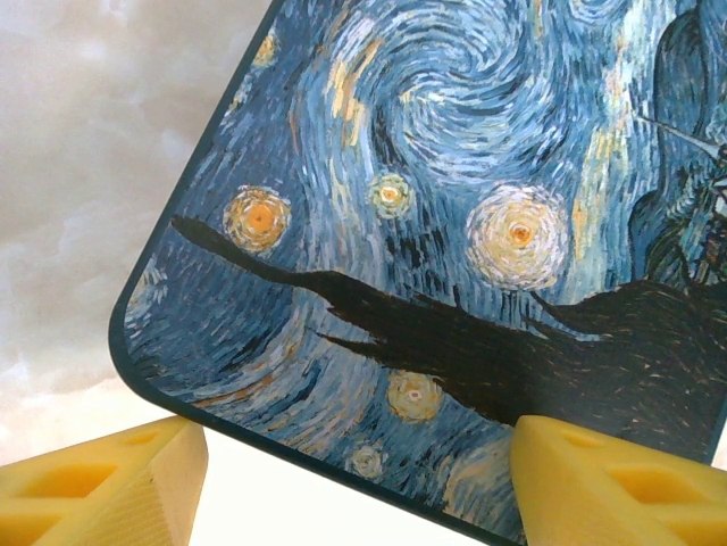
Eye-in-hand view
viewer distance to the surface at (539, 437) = 8.3 cm
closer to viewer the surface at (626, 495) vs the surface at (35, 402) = the surface at (626, 495)
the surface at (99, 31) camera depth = 15.7 cm
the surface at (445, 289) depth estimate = 8.8 cm
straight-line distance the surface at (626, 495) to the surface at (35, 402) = 16.8 cm
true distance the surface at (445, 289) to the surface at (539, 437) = 3.2 cm
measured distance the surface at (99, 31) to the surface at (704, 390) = 20.7 cm
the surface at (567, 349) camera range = 8.9 cm
